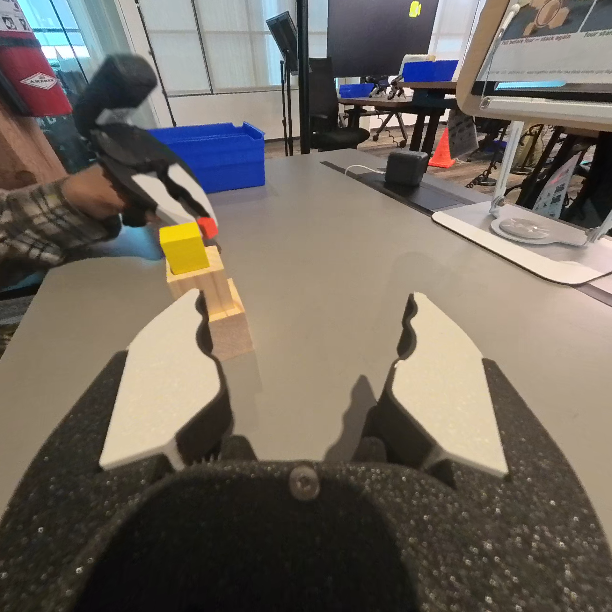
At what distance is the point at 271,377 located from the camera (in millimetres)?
218

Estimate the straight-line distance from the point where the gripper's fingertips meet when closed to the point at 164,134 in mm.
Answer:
725

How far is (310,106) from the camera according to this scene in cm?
243.1

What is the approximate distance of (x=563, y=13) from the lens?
27.0 centimetres

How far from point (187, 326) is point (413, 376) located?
0.260ft

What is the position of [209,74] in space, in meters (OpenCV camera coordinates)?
(-1.518, -3.634, 4.029)

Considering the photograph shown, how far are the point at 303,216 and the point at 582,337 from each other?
398mm

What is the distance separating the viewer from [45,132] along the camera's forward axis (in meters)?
1.574

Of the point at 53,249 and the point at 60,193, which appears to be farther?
the point at 53,249

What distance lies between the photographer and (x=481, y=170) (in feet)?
10.646

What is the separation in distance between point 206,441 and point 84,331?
0.282 m

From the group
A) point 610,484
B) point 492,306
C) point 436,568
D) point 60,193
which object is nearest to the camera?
point 436,568

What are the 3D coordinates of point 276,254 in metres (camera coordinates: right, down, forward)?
(-0.043, -0.074, 0.370)

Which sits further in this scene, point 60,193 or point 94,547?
point 60,193

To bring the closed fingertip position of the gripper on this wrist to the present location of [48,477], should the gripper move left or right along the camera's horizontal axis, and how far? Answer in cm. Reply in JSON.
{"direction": "left", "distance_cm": 5.3}

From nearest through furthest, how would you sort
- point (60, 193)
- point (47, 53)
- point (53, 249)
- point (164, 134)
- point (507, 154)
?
point (60, 193) → point (53, 249) → point (507, 154) → point (164, 134) → point (47, 53)

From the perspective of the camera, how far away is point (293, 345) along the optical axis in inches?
9.58

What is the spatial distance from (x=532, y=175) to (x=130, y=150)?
5.206 ft

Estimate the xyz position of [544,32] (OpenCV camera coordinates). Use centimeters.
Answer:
(26.4, -30.2, 28.4)

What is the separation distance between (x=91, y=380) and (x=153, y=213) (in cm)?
20.3

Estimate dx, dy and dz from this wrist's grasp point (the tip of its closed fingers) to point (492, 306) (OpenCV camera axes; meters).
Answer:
(0.201, 0.010, 0.133)

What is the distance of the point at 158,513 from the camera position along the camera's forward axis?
0.045m

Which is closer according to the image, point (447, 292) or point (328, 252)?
point (447, 292)

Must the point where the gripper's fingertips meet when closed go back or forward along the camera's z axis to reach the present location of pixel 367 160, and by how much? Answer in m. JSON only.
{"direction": "forward", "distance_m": 0.607}

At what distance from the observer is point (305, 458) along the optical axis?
171mm

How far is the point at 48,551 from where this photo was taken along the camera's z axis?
0.043 meters

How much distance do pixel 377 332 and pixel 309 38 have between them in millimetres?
5882
